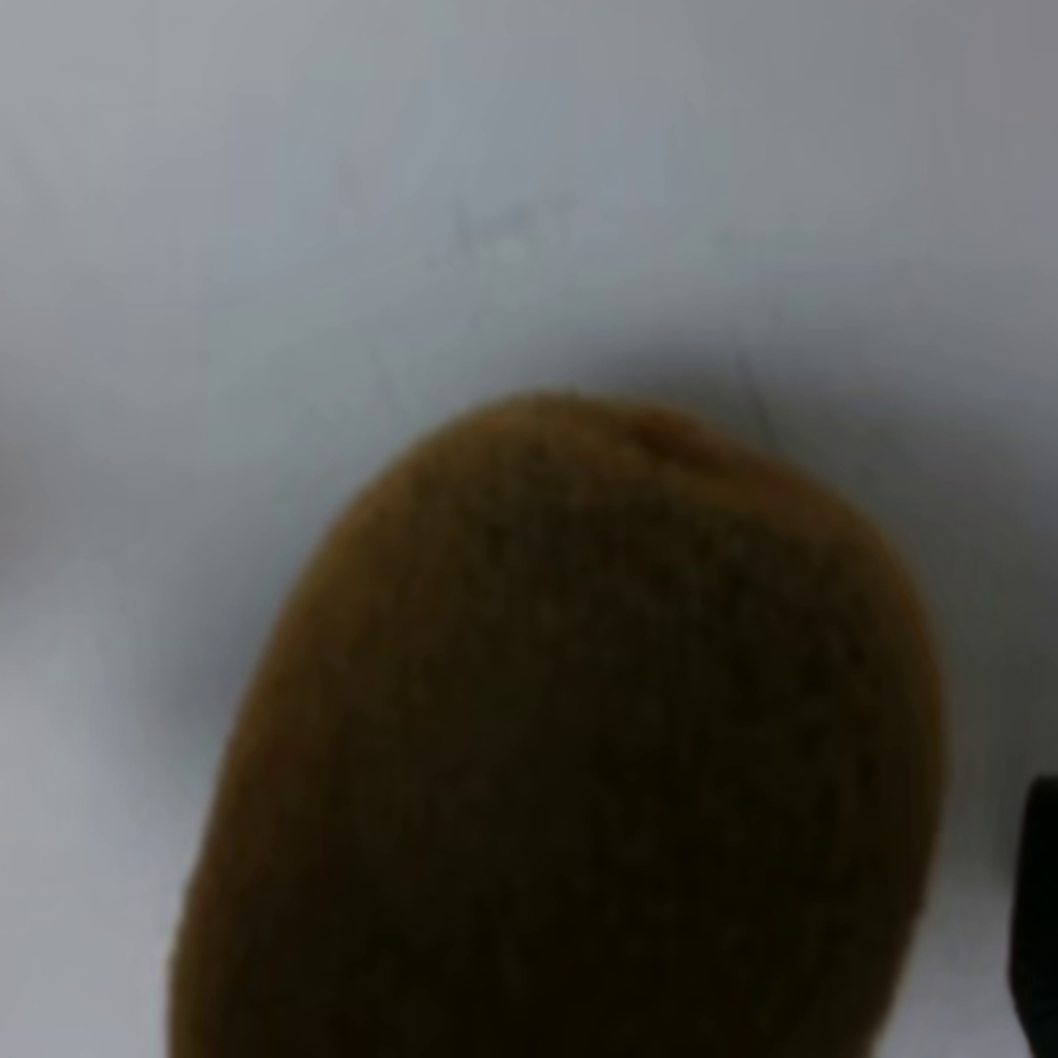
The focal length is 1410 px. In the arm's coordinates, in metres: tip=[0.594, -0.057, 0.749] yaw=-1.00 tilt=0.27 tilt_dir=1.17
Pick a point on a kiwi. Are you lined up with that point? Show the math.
Kiwi: pixel (581, 777)
Going straight down, the gripper lands at: (484, 866)
Gap right in the picture: about 0.008 m
Gap up in the picture: about 0.011 m
Picture right, in the arm's axes = (cos(yaw), sin(yaw)) = (cos(-1.00), sin(-1.00)) = (0.540, -0.841)
Picture up, in the arm's axes = (-sin(yaw), cos(yaw)) = (0.841, 0.540)
Move = gap right * picture right + gap up * picture up = 0.008 * (0.540, -0.841) + 0.011 * (0.841, 0.540) = (0.014, -0.001) m
Goal = tip + move = (0.594, -0.057) + (0.014, -0.001) = (0.608, -0.058) m
Distance to move = sqrt(0.014^2 + (-0.001)^2) = 0.014 m
Lined up (within 0.02 m)? 0.014 < 0.02, so yes
